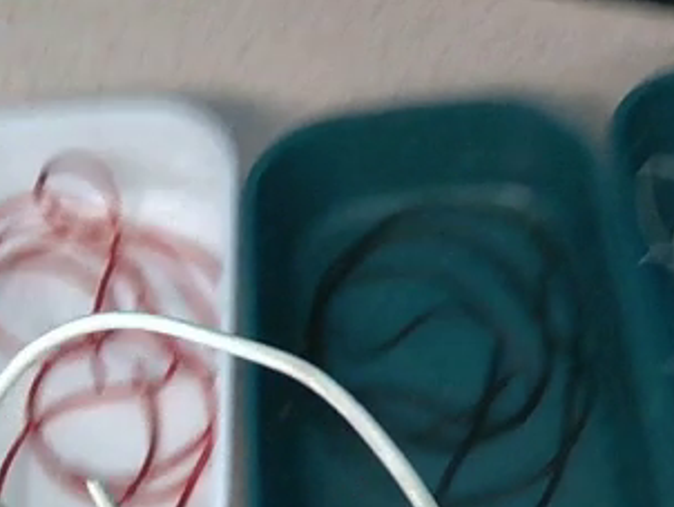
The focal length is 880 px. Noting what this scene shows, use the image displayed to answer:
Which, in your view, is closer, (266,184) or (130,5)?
(266,184)

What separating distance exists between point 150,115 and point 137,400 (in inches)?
5.40

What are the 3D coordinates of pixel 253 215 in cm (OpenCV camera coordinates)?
(-3.6, -1.6, 40.2)

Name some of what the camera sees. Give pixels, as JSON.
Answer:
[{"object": "black cable", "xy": [447, 360]}]

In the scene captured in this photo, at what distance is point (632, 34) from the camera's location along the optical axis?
0.510 meters

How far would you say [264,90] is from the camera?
525 millimetres

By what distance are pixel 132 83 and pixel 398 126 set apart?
0.186 m

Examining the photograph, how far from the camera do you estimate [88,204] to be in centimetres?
48.3

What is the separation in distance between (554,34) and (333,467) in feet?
0.948

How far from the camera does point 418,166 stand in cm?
45.4

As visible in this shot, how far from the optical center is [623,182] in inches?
15.18

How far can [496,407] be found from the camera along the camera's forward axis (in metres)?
0.401

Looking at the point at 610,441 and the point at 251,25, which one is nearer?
the point at 610,441

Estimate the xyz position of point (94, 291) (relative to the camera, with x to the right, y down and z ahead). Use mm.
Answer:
(-120, 20, 464)

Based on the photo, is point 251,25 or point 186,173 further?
point 251,25

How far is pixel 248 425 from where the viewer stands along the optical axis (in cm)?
34.9

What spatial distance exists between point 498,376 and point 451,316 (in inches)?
1.57

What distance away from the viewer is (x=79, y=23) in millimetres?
571
